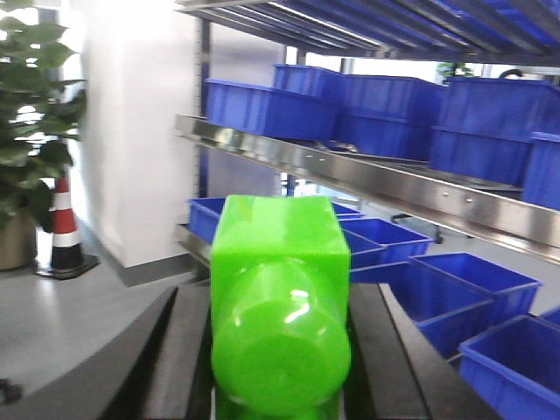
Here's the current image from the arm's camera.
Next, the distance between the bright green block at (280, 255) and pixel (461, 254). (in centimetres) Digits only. 187.2
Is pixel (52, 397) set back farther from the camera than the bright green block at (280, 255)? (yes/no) No
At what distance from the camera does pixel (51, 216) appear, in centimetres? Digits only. 210.6
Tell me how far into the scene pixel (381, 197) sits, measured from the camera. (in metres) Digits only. 1.134
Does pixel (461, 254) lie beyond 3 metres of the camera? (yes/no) No
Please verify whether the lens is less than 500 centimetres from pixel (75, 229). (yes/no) Yes
